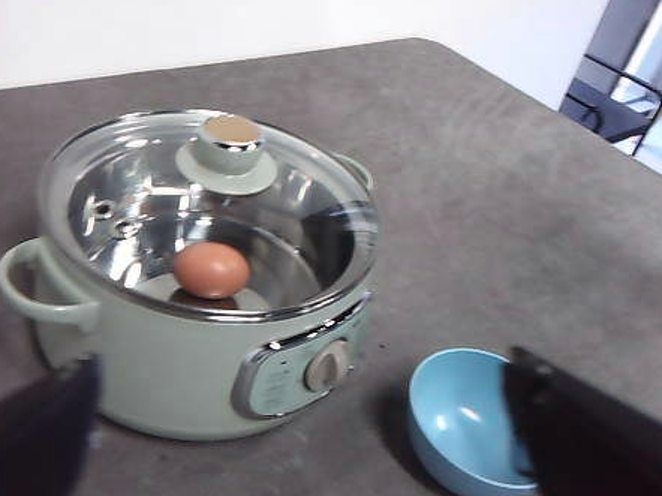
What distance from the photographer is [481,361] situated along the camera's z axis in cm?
53.6

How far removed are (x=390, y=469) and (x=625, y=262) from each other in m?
0.434

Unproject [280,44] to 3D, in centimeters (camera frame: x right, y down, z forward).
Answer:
(-7.7, -31.5, 104.2)

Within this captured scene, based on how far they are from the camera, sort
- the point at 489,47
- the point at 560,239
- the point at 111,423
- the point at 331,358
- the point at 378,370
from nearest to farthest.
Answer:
the point at 331,358, the point at 111,423, the point at 378,370, the point at 560,239, the point at 489,47

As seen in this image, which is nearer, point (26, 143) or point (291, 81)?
point (26, 143)

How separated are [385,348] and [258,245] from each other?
0.145 metres

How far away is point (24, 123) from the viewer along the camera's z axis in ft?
2.462

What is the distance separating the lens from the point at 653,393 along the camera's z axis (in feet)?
2.084

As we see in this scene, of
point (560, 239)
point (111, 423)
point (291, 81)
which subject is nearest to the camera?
point (111, 423)

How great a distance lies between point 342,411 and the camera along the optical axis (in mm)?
539

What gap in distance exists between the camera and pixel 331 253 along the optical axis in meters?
0.549

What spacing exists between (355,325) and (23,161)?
43.1cm

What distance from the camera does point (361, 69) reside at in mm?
1061

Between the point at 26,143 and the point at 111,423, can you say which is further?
the point at 26,143

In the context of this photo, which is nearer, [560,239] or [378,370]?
[378,370]

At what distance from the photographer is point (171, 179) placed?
0.538m

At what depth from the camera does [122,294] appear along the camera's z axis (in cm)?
39.8

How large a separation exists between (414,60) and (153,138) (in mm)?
701

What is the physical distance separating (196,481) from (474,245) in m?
0.416

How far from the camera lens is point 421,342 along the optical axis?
61.9 cm

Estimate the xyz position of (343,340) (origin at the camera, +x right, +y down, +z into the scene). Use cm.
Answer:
(0.8, 6.2, 45.7)

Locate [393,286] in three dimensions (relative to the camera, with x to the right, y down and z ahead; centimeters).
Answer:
(6.1, 3.8, 67.1)

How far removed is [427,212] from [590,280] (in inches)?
7.48
